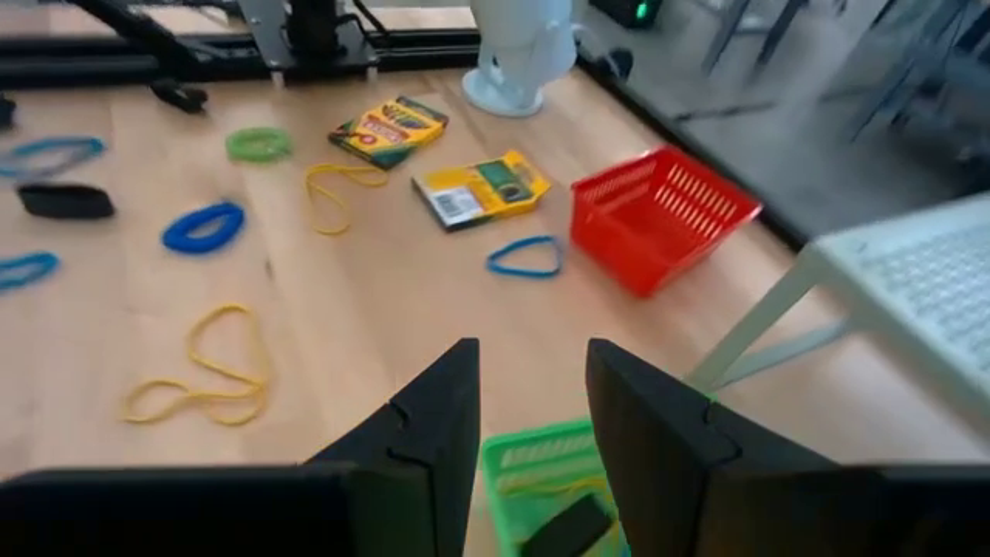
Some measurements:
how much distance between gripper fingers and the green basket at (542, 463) 20.8 cm.
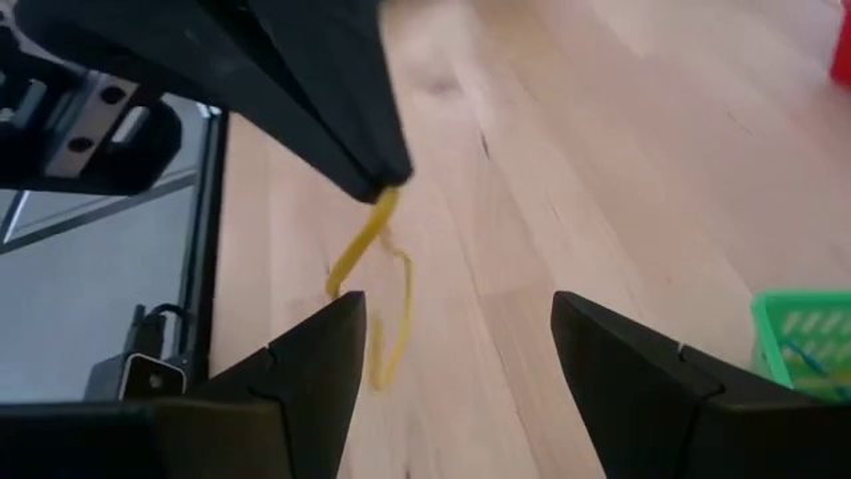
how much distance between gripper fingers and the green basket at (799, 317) 15.8 cm.
